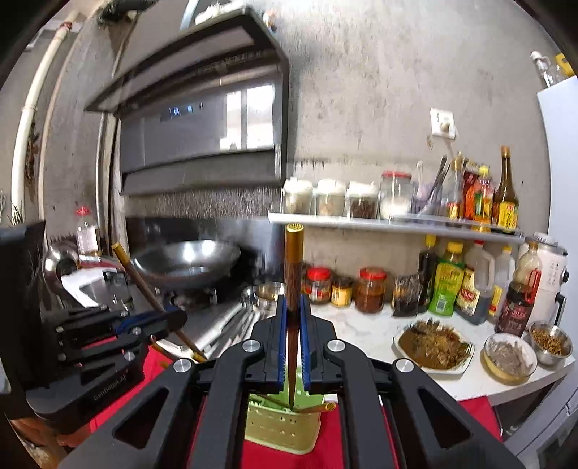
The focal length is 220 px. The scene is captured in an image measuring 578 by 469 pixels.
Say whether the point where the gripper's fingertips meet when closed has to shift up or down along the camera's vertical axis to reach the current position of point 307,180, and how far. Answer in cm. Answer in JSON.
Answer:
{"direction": "up", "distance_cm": 24.7}

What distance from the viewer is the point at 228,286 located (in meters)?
0.75

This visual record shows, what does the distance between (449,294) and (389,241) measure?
0.897 ft

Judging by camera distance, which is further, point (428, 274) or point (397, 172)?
point (428, 274)

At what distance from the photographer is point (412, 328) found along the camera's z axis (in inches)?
19.31

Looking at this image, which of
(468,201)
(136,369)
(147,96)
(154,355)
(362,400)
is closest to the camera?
(362,400)

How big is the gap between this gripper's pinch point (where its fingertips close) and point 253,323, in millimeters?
511

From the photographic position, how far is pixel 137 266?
544 mm

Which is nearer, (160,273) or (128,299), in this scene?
(128,299)

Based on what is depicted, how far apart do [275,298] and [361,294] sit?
0.863ft

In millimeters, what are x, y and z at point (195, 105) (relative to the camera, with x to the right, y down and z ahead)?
(-364, -533, 662)

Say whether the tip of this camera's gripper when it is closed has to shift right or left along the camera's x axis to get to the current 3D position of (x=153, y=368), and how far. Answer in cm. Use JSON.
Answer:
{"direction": "left", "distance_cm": 30.3}

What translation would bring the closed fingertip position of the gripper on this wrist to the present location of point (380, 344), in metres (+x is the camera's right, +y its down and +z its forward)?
(0.224, 0.214, 0.367)

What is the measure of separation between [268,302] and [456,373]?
550 mm

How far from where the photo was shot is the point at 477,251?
0.52m

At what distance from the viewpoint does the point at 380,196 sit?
1.859ft

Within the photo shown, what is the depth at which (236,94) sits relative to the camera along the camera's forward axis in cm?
61.7

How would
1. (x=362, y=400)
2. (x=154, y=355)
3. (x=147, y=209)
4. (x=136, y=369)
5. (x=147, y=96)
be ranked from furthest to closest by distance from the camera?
(x=147, y=209) > (x=147, y=96) > (x=154, y=355) > (x=136, y=369) > (x=362, y=400)

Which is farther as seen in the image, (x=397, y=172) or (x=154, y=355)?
(x=397, y=172)

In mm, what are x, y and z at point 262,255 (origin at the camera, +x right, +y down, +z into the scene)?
(-105, 35, 795)

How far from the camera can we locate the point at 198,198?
82.3 centimetres

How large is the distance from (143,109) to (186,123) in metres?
0.34

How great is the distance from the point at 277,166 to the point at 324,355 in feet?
2.16

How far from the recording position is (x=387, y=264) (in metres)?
0.68

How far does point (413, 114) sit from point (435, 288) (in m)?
0.56

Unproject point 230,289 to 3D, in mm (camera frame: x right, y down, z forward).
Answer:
(-216, 154, 756)

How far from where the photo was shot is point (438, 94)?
48.6cm
